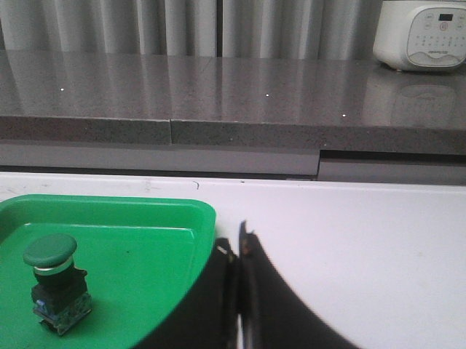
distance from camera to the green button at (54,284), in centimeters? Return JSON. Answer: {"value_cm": 28.4}
